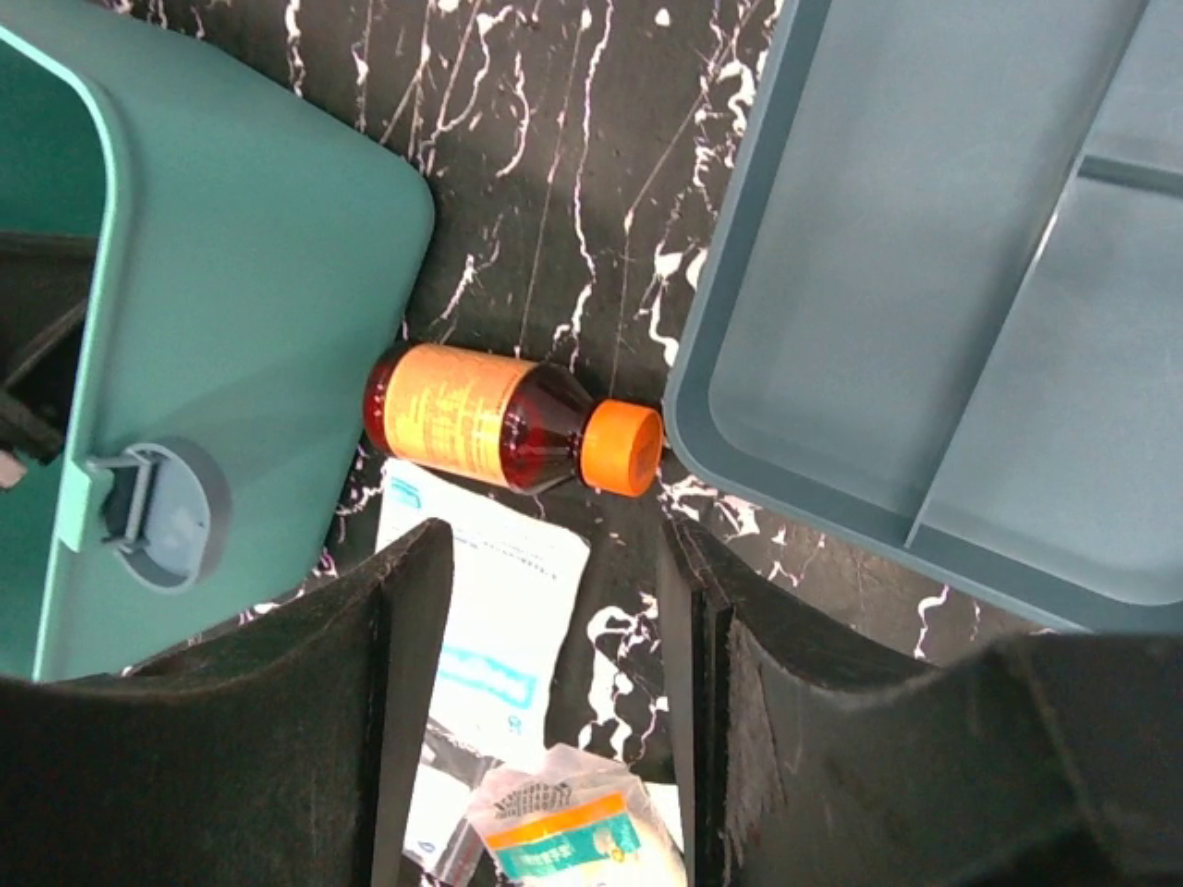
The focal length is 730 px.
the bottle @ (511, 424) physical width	1.6 inches
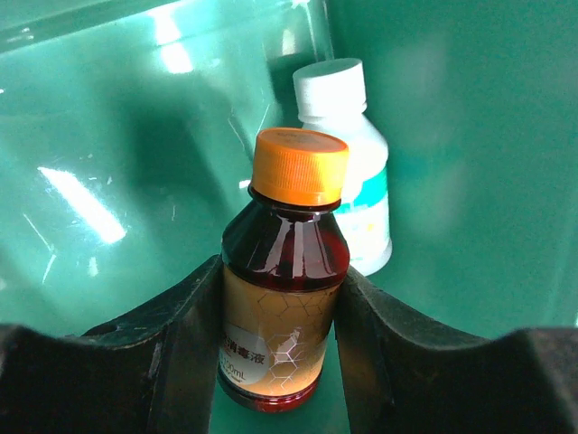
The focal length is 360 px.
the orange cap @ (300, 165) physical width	1.1 inches
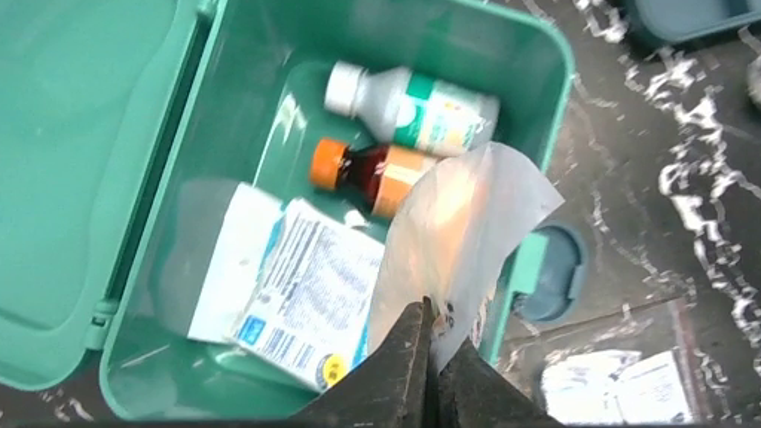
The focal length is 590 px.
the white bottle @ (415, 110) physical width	1.6 inches
